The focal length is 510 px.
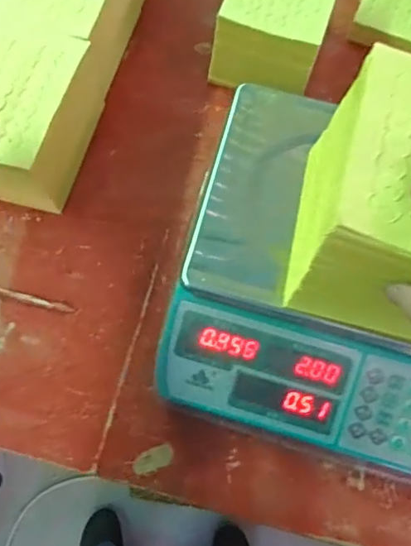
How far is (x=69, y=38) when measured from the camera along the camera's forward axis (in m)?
0.494

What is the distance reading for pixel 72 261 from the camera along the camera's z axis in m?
0.532

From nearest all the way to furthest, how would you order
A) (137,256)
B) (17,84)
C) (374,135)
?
1. (374,135)
2. (17,84)
3. (137,256)

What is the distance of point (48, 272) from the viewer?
20.69 inches

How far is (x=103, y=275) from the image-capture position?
531 millimetres

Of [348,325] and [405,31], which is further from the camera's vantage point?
[405,31]

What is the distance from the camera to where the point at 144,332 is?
20.37 inches

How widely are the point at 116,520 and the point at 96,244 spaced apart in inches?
35.23

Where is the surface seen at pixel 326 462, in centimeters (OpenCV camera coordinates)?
(11.1, 17.5, 48.6)

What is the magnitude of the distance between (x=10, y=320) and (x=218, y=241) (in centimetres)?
23.5

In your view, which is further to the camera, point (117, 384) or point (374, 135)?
point (117, 384)

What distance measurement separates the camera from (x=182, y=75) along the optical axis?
0.622 meters

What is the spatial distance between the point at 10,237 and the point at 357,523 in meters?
0.437

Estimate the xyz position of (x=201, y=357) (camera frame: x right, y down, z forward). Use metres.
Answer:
(-0.004, 0.075, 0.455)

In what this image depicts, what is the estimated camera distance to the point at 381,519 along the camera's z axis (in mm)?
475

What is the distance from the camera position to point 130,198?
1.854ft

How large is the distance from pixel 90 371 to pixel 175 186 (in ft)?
0.738

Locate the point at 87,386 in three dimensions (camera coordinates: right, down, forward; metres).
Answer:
(-0.114, 0.110, 0.489)

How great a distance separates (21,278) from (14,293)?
1.7cm

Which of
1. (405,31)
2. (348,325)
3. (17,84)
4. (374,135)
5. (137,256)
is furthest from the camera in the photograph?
(405,31)

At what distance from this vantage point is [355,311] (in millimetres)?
413

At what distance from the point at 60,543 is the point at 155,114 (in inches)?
40.60

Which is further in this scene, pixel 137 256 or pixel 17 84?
pixel 137 256
